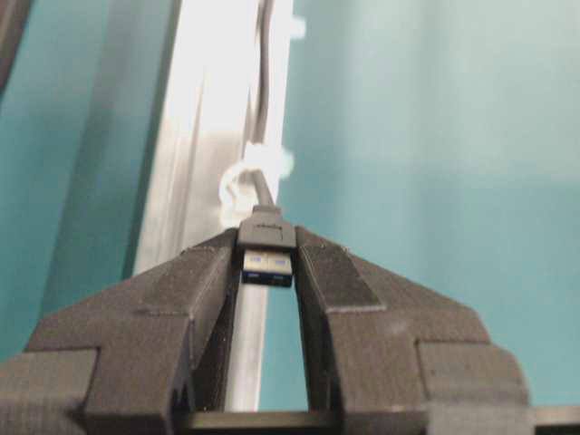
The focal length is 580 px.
**Question:** Does the gap between the lens and the spot at pixel x=72, y=96 exceed 76 cm?
**Answer:** no

**Question:** depth from camera for the spot at pixel x=302, y=138
(in cm)
**Answer:** around 31.7 cm

**Question:** Measured from the camera, is the spot at pixel x=281, y=389 farther than the spot at pixel x=240, y=39?
**Answer:** no

**Question:** Nearer to camera: the spot at pixel x=571, y=176, or the spot at pixel x=546, y=373?
**Answer:** the spot at pixel x=546, y=373

**Question:** How far is it from the spot at pixel x=571, y=176 over to the spot at pixel x=302, y=138? (in cm)
**Answer:** around 15.7 cm

**Question:** What's the camera depth reading for the spot at pixel x=458, y=172? (in cm)
**Answer:** around 32.1 cm

